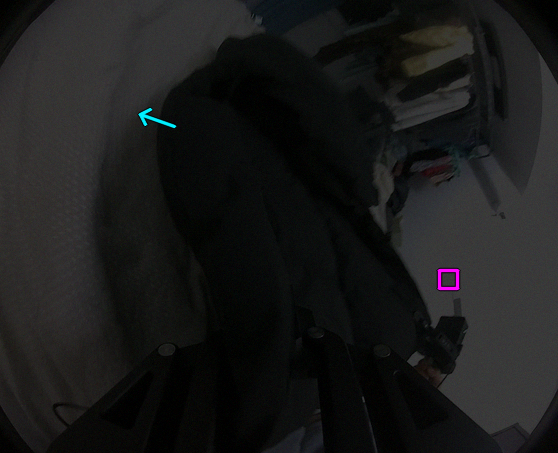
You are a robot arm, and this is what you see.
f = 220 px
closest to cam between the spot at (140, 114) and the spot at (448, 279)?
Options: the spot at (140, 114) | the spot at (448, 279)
the spot at (140, 114)
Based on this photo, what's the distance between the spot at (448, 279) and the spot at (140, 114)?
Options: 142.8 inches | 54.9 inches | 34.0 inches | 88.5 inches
88.5 inches
